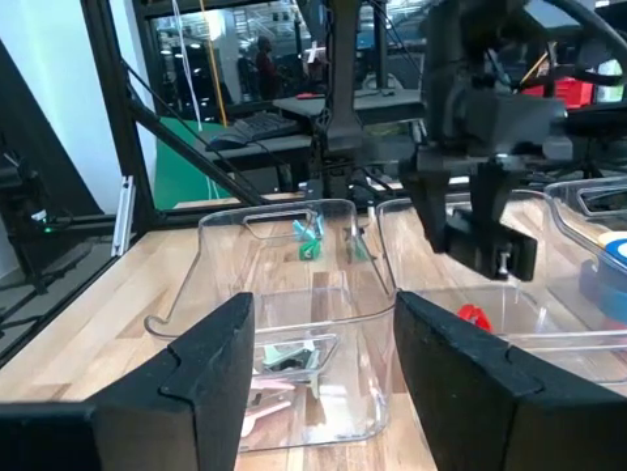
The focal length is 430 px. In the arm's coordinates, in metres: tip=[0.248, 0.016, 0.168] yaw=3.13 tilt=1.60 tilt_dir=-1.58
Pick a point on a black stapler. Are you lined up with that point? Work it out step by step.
Black stapler: pixel (491, 242)
Where the gripper would land if lowered vertically: below the image
Offset right in the image ~ 0.150 m
Offset up in the image ~ 0.233 m
Image right, in the arm's axes = (cos(yaw), sin(yaw)) = (cos(3.13), sin(3.13)) = (-1.000, 0.012)
Image up, in the arm's axes = (-sin(yaw), cos(yaw)) = (-0.012, -1.000)
Move = offset right * image right + offset up * image up = 0.150 * (-1.000, 0.012) + 0.233 * (-0.012, -1.000) = (-0.153, -0.231) m
Goal = tip + move = (0.248, 0.016) + (-0.153, -0.231) = (0.095, -0.215) m
Length of the move = sqrt((-0.153)**2 + (-0.231)**2) = 0.277 m
Lined up (within 0.02 m)? 0.277 >= 0.02, so no
